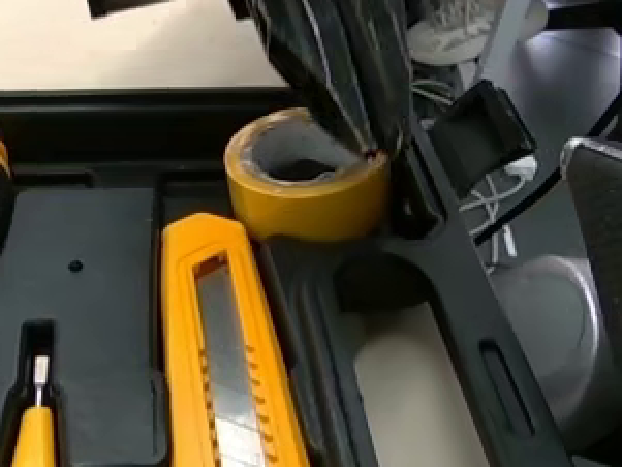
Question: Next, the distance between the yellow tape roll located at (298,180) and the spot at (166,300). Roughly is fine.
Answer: about 5cm

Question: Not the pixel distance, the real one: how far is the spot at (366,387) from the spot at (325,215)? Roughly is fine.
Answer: about 4cm

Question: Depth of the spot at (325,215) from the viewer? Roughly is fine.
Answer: about 21cm

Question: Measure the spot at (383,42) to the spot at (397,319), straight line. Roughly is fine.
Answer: about 7cm

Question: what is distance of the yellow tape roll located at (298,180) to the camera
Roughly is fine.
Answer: about 23cm

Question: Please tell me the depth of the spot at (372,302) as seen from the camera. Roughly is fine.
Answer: about 22cm

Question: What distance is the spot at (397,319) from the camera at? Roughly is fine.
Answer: about 22cm

